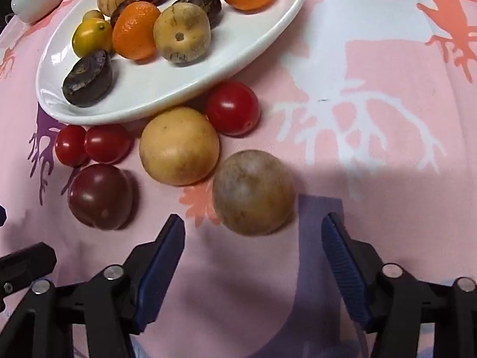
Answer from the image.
Which arrow key, left or right, moves a cursor on this image from the dark red plum toward the yellow round fruit at column 179, row 146?
right
If a sideways scanning beam hits the brown round fruit at column 253, row 192 after the dark red plum, is it travelling toward the right or left?
right
Told to pick the object farther right in the photo, which should the robot choose: the brown round fruit at column 253, row 192 or the yellow round fruit at column 179, row 146?
the brown round fruit
